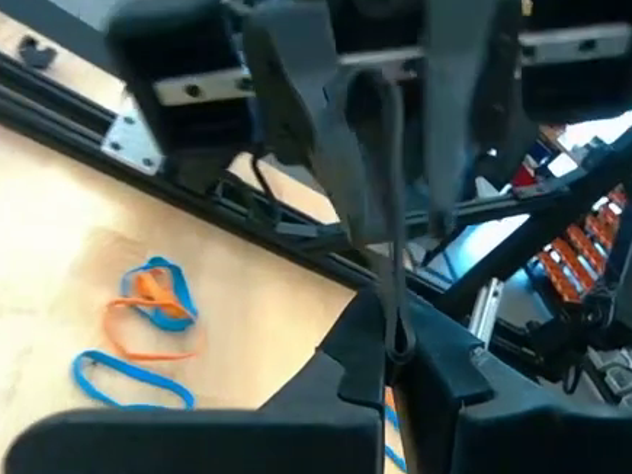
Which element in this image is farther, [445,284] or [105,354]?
[445,284]

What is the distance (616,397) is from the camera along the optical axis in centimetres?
289.9

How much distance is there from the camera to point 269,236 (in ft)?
1.639

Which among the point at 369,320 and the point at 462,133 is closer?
the point at 369,320

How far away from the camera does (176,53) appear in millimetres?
163

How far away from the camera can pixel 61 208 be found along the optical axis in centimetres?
37.8

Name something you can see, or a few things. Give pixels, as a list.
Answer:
- thin black rubber band (397, 247)

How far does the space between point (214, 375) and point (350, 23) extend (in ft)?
0.899

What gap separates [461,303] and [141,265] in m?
0.392

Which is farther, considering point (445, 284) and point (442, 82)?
point (445, 284)

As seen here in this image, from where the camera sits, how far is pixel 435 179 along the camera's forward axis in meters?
0.114

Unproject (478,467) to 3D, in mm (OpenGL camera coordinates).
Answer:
(18, -26, -51)

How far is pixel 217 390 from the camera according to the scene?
34.6cm

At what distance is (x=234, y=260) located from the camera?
0.462 metres

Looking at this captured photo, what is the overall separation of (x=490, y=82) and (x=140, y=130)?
1.282ft

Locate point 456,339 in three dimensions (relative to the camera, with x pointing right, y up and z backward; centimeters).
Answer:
(2.4, -1.7, -7.7)

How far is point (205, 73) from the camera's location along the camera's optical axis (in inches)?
6.66

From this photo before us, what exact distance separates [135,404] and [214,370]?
0.068 meters
